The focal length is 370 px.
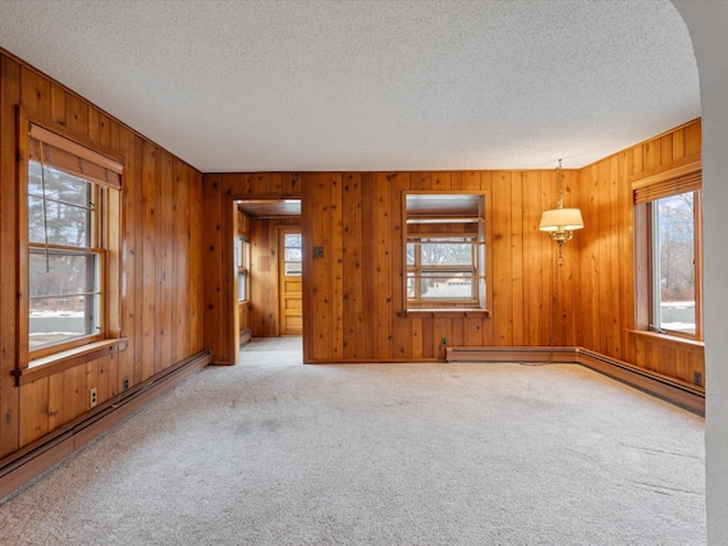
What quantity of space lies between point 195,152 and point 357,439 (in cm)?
312

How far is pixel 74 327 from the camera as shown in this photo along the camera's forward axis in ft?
8.47

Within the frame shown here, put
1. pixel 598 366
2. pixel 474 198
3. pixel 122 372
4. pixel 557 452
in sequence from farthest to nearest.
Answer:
pixel 474 198
pixel 598 366
pixel 122 372
pixel 557 452

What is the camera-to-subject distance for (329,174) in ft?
14.8

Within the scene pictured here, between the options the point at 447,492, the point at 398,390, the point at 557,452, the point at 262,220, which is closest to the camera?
the point at 447,492

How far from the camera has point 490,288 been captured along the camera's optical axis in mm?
4604

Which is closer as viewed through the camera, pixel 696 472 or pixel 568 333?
pixel 696 472

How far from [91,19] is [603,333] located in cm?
500

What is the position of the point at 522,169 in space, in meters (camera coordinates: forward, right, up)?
(4.55, 1.88, 1.24)

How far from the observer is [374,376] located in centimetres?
399

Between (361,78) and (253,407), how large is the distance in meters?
2.60

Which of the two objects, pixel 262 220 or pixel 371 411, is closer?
pixel 371 411

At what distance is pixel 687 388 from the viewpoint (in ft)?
10.4

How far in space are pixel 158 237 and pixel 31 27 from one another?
1966mm

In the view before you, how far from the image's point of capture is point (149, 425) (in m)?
2.69

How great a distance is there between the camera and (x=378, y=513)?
1743 millimetres

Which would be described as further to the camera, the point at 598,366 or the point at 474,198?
the point at 474,198

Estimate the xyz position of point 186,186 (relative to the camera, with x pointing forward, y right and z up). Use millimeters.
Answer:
(4083, -1992, 971)

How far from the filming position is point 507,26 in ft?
6.09

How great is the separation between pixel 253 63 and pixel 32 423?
7.96ft

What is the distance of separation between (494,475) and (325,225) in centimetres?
319

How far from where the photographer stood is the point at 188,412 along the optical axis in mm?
2947

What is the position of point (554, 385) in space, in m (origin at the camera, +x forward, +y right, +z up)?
(3.72, 1.85, -1.10)
